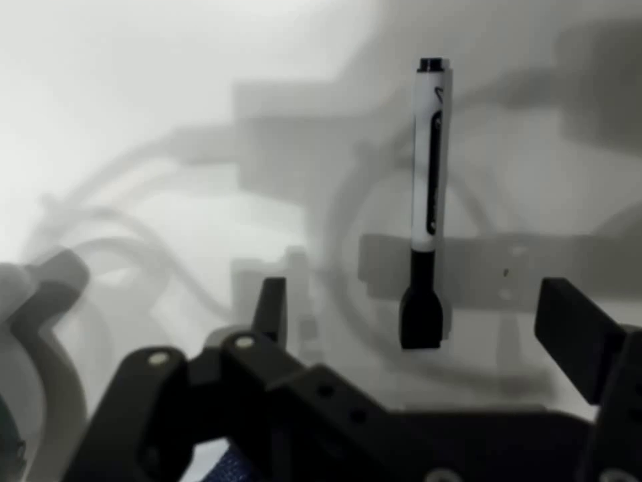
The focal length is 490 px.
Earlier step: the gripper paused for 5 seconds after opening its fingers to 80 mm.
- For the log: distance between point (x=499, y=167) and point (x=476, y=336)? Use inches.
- ~3.2 in
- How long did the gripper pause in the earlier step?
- 5 seconds
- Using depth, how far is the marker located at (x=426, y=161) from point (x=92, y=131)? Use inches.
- ~5.4 in
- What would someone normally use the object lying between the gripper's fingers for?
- It is a marker pen, normally used for writing or drawing.
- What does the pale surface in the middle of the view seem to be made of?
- It looks like a smooth, plain material, perhaps a laminate or painted board, but the photo doesn't make the exact material clear.
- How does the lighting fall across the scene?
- The light is uneven, with bright patches and large soft grey shadows spread over the white surface.
